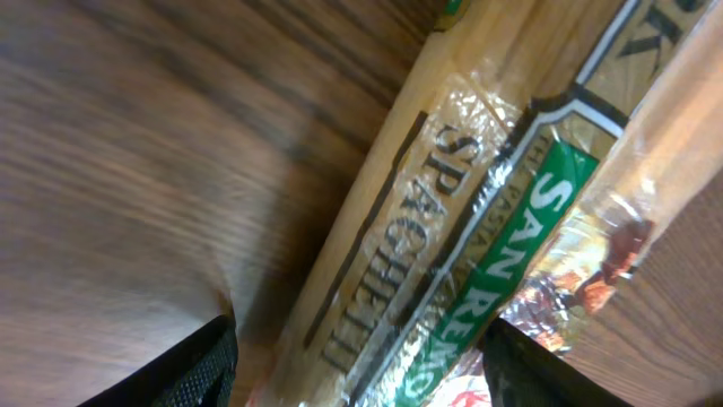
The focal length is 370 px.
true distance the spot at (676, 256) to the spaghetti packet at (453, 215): 0.162 m
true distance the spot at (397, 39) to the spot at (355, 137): 0.024 m
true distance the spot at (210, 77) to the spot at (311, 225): 0.042 m
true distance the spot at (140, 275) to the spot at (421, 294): 0.067 m
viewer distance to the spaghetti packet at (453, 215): 0.071 m
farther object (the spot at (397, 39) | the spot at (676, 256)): The spot at (676, 256)
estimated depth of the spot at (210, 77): 0.074 m
